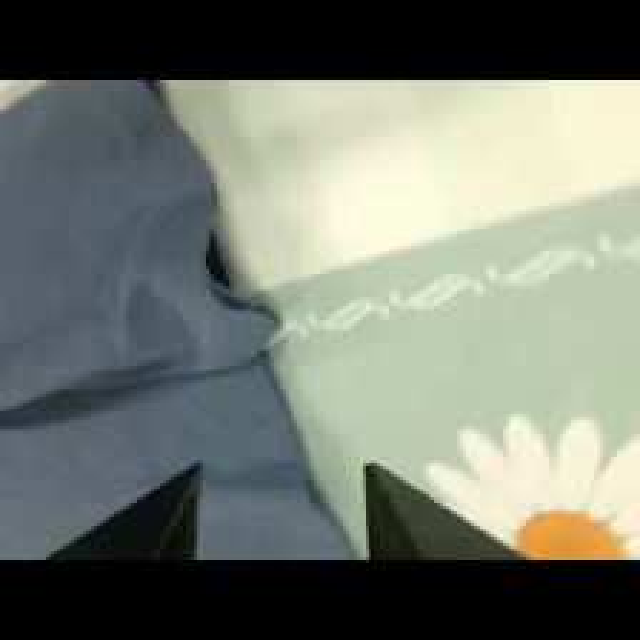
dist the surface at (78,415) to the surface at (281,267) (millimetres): 159
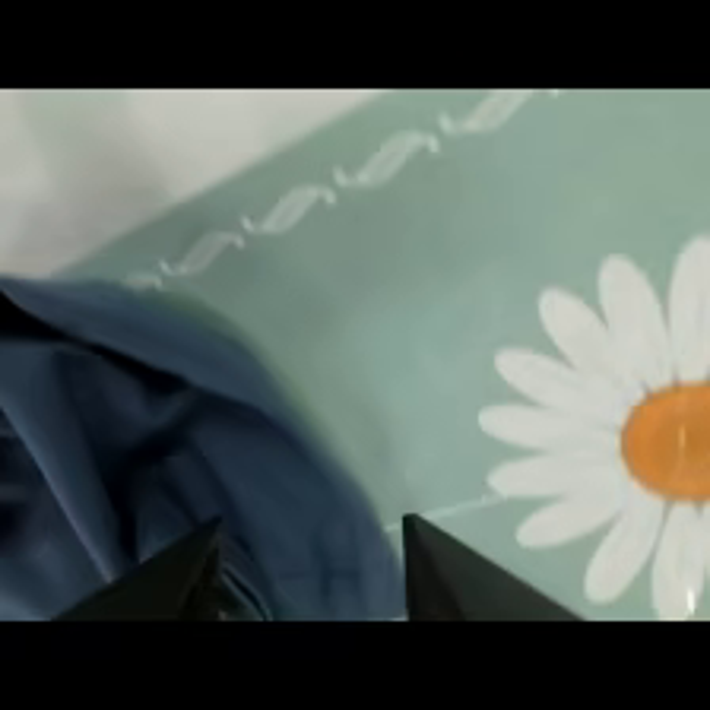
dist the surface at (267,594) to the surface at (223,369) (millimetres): 95
